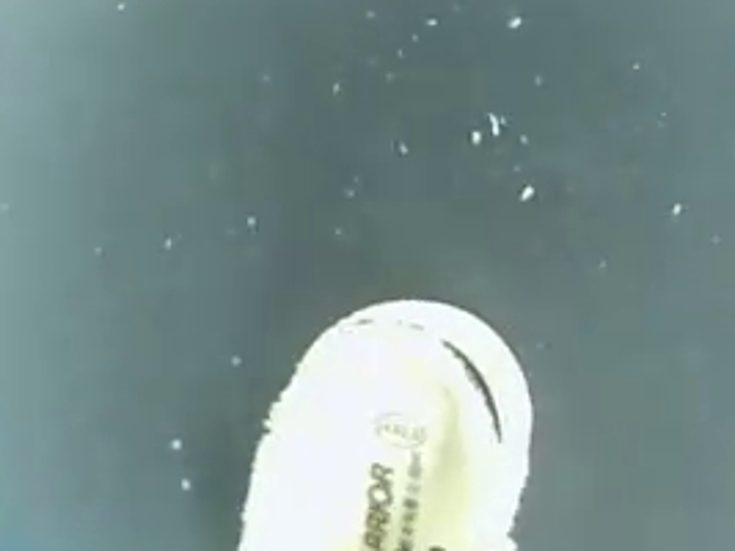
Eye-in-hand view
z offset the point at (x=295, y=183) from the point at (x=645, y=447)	36mm
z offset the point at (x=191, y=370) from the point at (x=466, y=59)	47mm
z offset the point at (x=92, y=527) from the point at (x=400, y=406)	99mm
